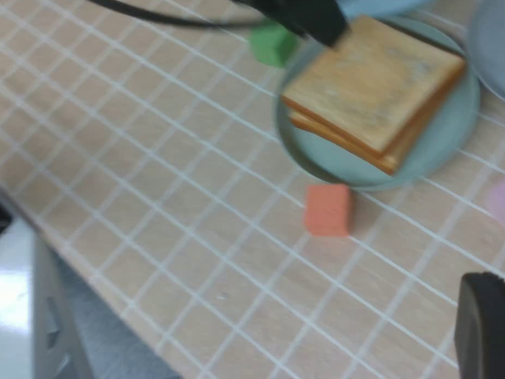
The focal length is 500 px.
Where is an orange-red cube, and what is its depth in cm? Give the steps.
Pixel: (327, 215)
Edge pixels: (326, 236), (328, 184)
Span in the image = sqrt((328 - 326)^2 + (236 - 184)^2) = 52 px
Physical span: about 4.4 cm
Depth = focal length * physical span / span in the image = 500 * 4.4 / 52 = 42.3 cm
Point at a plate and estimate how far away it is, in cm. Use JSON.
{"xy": [334, 165], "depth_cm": 46.1}
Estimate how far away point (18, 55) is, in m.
0.616
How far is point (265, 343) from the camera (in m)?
0.409
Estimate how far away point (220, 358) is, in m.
0.412
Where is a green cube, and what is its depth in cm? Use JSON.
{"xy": [273, 40], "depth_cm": 49.7}
